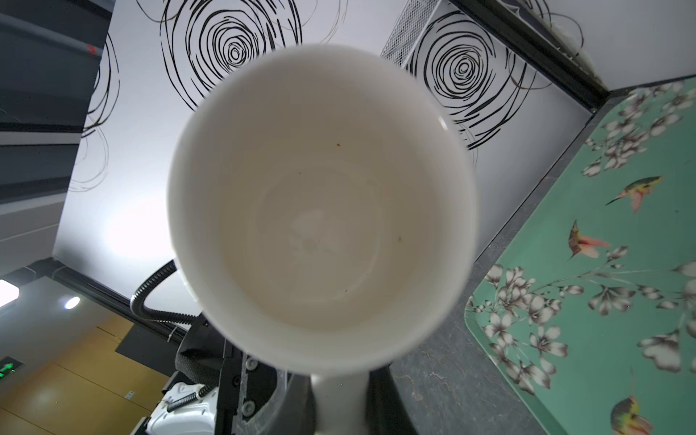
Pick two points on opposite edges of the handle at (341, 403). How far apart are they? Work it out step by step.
Real size ≈ 1.3 cm
Edges: (315, 403), (365, 403)
Apparent size = 365 - 315 = 50 px
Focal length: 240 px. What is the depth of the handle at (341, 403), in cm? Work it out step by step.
Distance from the camera = focal length * real size / apparent size = 240 * 1.3 / 50 = 6.2 cm
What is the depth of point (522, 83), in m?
0.503
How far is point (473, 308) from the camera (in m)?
0.481
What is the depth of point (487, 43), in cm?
49.1
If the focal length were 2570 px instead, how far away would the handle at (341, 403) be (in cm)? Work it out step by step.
Distance from the camera = focal length * real size / apparent size = 2570 * 1.3 / 50 = 66.8 cm
